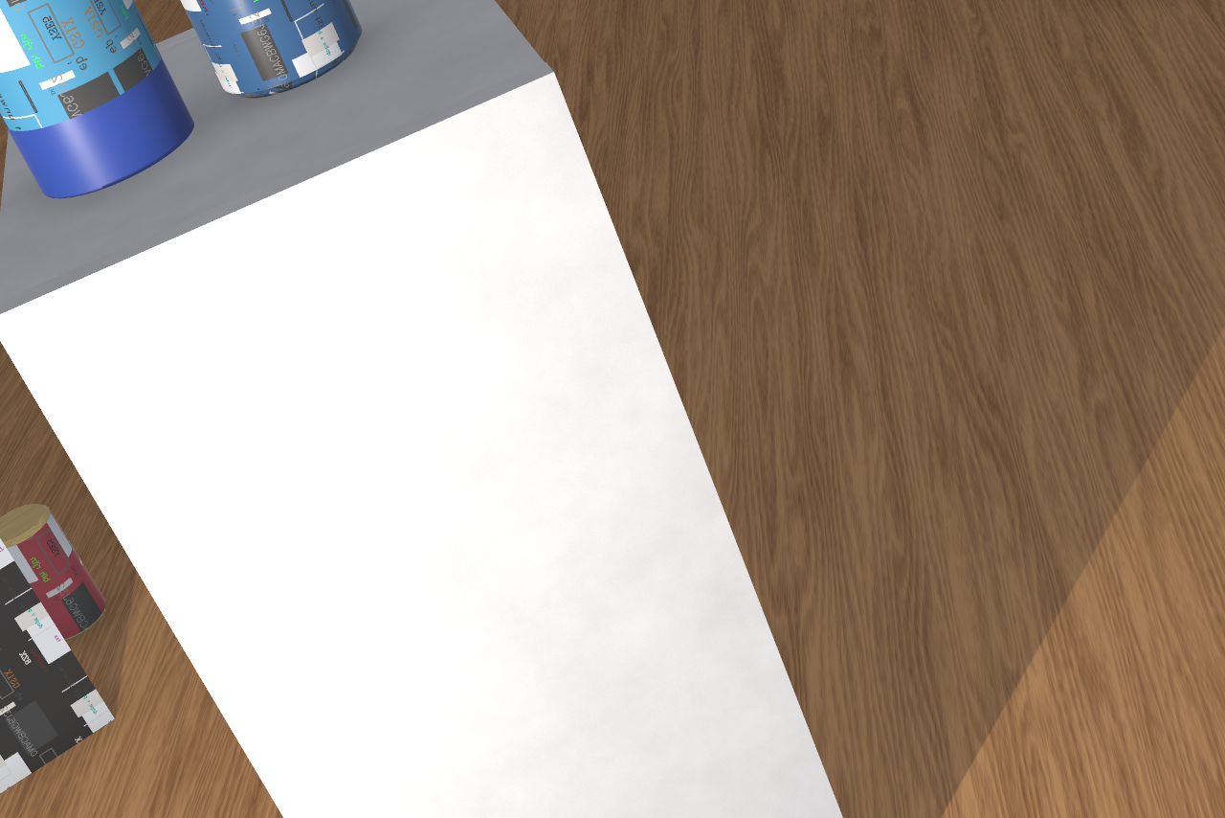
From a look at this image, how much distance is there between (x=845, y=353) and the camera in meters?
1.752

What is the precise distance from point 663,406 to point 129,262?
0.916ft

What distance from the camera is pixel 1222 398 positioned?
1500 millimetres

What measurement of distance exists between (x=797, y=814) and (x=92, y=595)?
2.989ft

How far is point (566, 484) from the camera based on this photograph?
98.7 cm

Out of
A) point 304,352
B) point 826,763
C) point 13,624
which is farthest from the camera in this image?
point 13,624

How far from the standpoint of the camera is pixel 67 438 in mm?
907

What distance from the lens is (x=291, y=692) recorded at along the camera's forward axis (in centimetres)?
100.0

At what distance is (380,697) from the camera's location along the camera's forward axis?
3.332ft

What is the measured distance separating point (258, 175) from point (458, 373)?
0.137 m

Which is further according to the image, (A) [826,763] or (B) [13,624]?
(B) [13,624]

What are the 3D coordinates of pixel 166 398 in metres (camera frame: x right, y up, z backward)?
(-0.215, 0.005, -0.911)

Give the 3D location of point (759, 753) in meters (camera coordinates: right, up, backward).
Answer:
(0.085, -0.199, -1.097)

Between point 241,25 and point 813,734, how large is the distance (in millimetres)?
651

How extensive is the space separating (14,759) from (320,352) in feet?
2.816

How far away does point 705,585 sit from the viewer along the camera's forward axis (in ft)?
3.402

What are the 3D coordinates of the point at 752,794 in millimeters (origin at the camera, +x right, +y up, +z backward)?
(82, -226, -1109)

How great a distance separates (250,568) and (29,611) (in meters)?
0.705

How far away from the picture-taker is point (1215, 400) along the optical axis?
59.10 inches

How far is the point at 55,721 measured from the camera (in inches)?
64.25

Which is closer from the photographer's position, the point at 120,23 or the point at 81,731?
the point at 120,23

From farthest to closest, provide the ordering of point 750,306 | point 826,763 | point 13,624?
point 750,306, point 13,624, point 826,763
